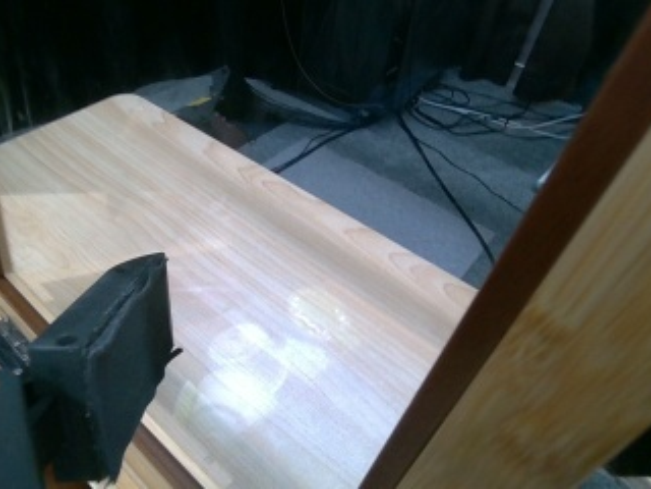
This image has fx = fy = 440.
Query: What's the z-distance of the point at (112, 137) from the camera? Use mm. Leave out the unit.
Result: 428
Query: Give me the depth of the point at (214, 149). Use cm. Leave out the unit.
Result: 42.8
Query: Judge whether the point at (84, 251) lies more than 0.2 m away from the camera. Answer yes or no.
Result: yes
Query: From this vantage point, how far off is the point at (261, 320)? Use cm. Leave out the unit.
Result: 30.4
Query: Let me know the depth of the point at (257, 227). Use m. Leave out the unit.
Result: 0.364
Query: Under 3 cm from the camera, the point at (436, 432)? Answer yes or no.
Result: no
